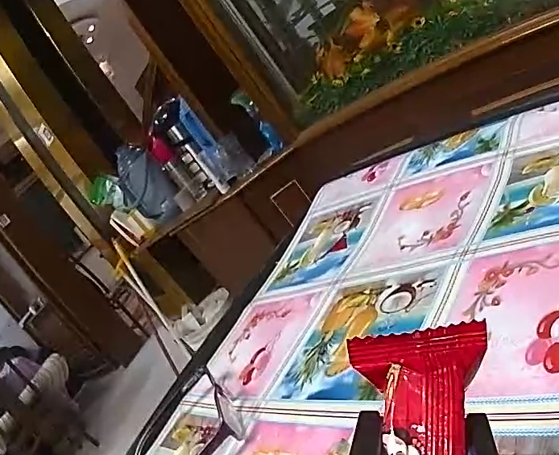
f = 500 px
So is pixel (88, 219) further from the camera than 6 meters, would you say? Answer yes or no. no
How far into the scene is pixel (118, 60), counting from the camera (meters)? The camera is 4.624 meters from pixel (118, 60).
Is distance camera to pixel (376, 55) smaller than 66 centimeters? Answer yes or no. no
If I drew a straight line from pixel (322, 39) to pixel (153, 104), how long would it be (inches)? Somewhere around 37.2 inches.
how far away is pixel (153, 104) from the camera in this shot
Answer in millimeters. It's 2071 millimeters away.
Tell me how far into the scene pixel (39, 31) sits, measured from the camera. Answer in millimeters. Pixel (39, 31) sits about 2134 millimeters away.
